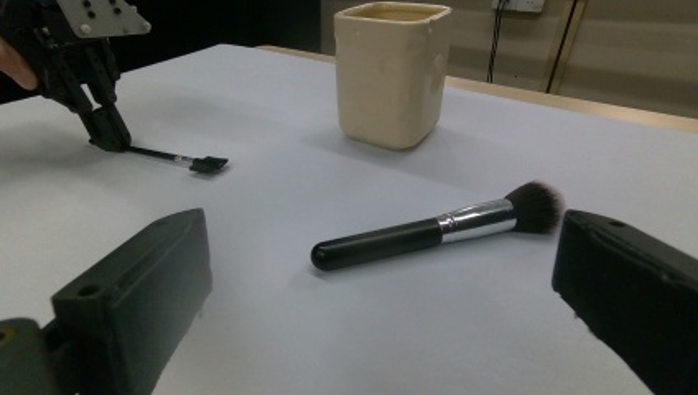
[request] With scissors working down from the picture's top, which of the cream square ceramic cup or the silver ferrule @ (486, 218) do they reach first?
[reply] The cream square ceramic cup.
[request] Which way should the wrist camera pan, right or left, to push the silver ferrule out of the image soonest?
[reply] Left.
[request] If only the left half of the picture were kept, would the silver ferrule be cropped out?
[reply] Yes.
